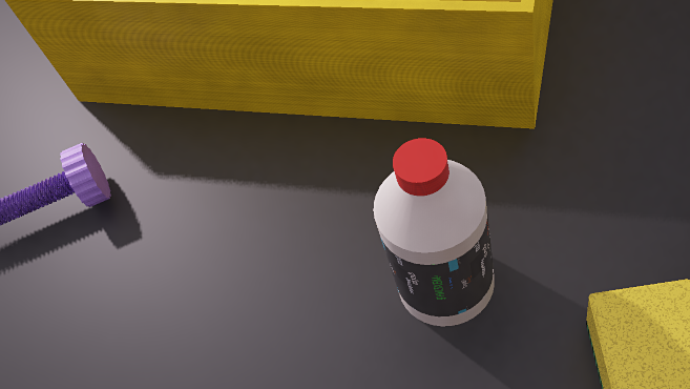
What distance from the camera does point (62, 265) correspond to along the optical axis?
2.079ft

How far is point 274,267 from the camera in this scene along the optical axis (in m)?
0.59

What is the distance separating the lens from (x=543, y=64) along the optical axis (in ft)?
2.12

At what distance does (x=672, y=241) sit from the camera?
0.54 meters

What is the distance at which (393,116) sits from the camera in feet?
2.11

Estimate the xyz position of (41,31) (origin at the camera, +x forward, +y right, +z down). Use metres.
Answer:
(0.659, -0.240, -0.129)

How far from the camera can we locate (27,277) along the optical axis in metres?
0.63

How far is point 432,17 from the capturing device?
21.39 inches

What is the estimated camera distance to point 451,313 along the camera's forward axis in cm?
52.3

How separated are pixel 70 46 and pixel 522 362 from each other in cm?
43.2

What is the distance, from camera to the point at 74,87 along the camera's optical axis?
71.7cm

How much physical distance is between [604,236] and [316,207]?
21.1cm

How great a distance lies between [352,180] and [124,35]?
8.23 inches

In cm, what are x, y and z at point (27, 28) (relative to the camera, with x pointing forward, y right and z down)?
(66.1, -25.2, -13.1)

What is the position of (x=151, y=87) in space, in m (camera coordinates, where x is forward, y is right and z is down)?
(0.689, -0.161, -0.089)
